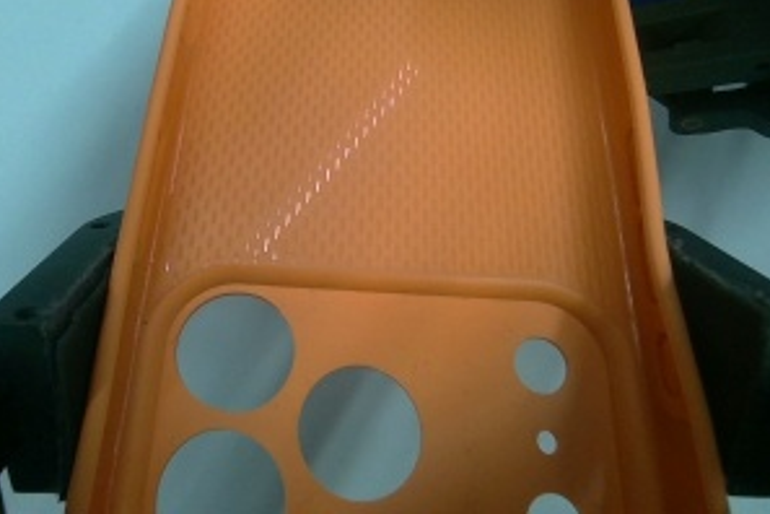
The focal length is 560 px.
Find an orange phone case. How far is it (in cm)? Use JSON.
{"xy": [385, 151], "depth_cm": 9.0}
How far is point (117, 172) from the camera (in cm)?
18.0
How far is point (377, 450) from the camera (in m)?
0.160
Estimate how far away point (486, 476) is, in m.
0.074
